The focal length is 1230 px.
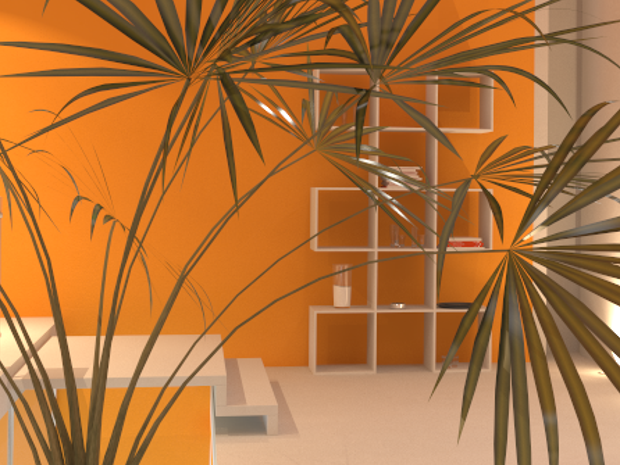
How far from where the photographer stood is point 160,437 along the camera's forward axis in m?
8.40

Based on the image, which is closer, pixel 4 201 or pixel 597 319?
pixel 597 319

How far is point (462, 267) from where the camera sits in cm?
853

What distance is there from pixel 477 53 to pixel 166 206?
5.75 m

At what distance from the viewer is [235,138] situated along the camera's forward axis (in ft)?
27.5

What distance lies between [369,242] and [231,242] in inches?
36.3

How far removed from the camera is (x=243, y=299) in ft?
27.6

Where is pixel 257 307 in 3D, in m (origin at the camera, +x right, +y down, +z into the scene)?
(-0.34, 0.50, 8.42)

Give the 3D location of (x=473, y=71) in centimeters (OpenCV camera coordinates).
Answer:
(40, -39, 297)

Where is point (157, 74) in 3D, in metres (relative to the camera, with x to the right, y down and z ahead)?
(-0.29, -0.30, 2.38)

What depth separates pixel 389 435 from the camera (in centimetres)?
613

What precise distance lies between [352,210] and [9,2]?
8.64 feet

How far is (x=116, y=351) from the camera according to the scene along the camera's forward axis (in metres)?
6.98

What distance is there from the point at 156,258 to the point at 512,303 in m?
6.20

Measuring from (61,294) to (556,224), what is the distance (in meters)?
3.57

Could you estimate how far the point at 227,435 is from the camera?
6.17 metres

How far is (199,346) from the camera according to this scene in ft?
23.6

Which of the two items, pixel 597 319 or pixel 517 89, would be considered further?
pixel 517 89

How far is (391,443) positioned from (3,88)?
3.83 metres

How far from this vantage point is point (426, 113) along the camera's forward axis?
841 centimetres
